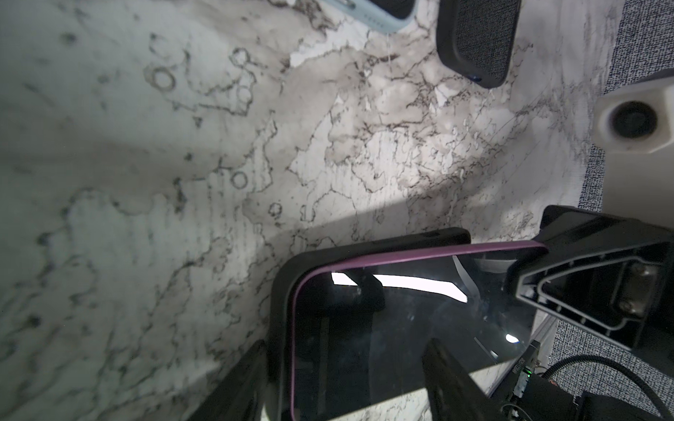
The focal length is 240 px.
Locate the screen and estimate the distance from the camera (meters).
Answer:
(401, 330), 0.114 meters

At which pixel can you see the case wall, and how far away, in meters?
(284, 292), 0.087 meters

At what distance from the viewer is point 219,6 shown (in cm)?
7.1

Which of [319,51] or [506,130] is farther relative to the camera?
[506,130]

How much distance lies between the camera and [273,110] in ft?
0.277

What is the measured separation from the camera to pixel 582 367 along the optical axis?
20.15 inches

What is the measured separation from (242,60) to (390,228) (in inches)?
3.81

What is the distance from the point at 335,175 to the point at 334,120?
2.1cm

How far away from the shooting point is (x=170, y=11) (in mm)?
65

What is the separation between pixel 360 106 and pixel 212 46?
0.058 meters

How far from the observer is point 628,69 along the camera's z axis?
45.2 cm

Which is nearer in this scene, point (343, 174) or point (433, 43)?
point (343, 174)

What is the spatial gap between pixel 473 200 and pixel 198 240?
0.612 ft

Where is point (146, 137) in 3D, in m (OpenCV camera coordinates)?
(-0.050, -0.018, 0.066)

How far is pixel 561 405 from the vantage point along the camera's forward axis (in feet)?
1.032

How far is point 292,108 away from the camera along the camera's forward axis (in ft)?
0.290

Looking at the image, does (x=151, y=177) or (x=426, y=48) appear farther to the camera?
(x=426, y=48)

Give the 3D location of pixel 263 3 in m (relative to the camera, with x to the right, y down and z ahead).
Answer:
(-0.023, -0.060, 0.077)

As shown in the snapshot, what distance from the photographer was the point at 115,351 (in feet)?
0.228
